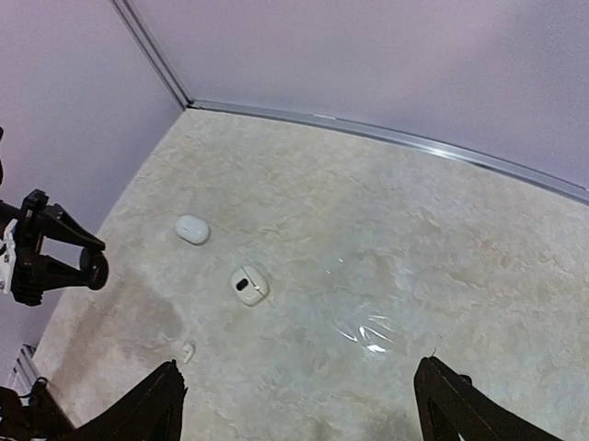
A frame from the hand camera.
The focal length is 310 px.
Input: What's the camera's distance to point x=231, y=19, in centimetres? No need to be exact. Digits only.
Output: 45
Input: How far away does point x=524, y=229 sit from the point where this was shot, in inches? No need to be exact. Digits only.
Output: 15
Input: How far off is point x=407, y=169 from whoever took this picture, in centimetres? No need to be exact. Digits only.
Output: 47
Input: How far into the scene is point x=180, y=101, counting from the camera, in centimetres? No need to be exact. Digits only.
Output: 73
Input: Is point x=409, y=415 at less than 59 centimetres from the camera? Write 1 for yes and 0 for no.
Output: 1
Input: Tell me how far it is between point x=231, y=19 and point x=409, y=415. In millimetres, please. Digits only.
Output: 640
